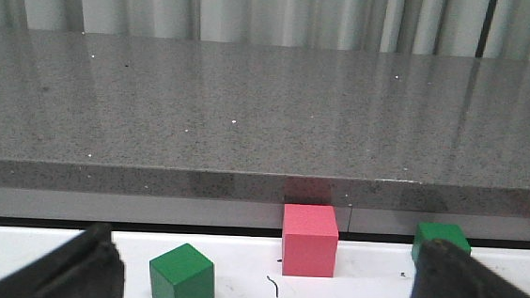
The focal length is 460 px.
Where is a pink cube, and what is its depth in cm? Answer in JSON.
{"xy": [309, 238], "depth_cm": 50.6}
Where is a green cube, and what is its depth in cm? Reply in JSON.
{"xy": [181, 274], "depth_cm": 45.5}
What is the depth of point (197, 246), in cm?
56.8
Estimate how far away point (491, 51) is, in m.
1.132
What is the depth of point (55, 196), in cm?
57.1
